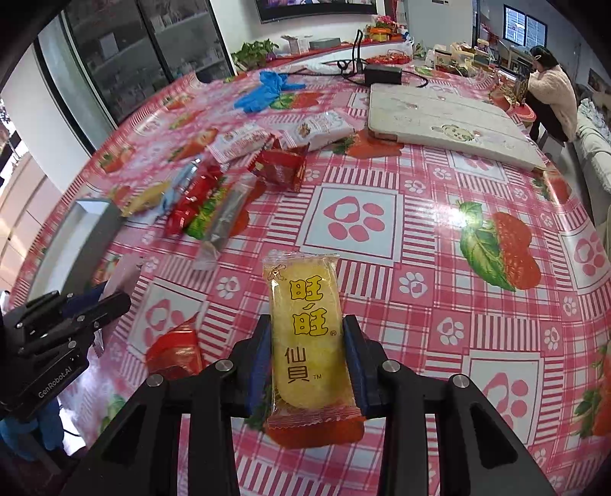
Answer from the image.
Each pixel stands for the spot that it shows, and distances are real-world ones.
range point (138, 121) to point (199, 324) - 56.1cm.
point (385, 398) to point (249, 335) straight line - 10.3cm.
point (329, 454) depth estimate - 10.1cm.
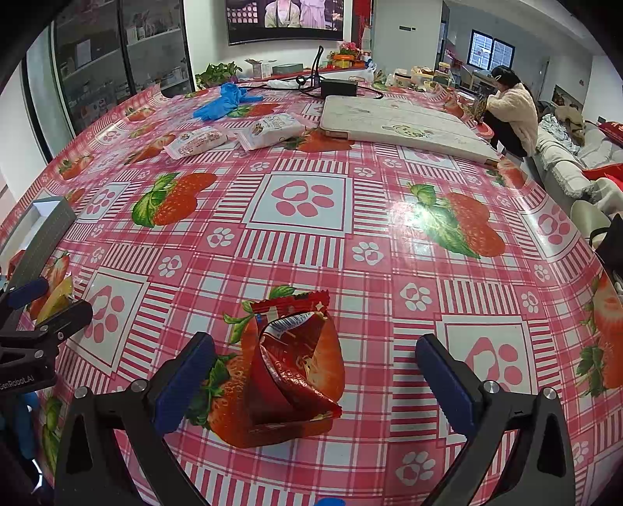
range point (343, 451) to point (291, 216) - 14.7cm.
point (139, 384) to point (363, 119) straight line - 33.5cm.
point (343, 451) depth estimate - 8.3cm.
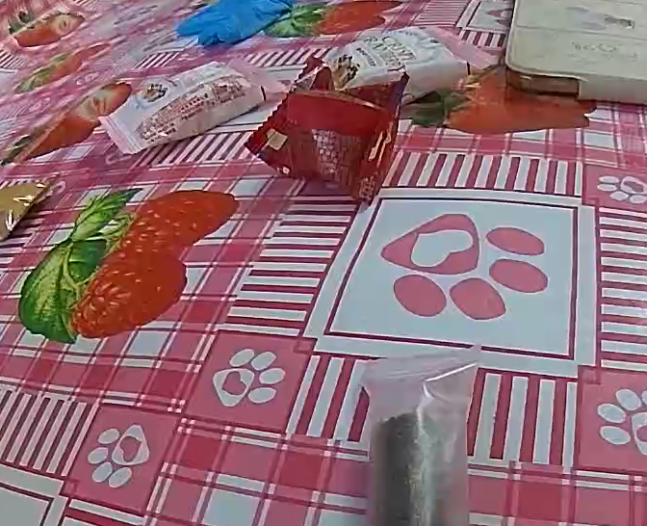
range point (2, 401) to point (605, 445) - 18.0cm.
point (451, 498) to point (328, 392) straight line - 4.7cm.
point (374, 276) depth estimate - 17.2cm.
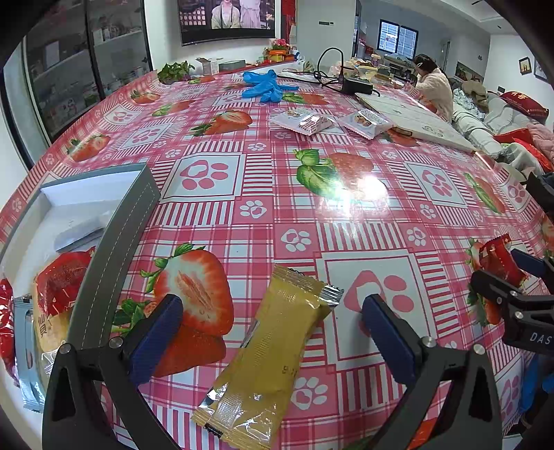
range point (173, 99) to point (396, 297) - 52.9cm.
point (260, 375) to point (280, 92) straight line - 41.0cm.
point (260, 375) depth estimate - 7.8cm.
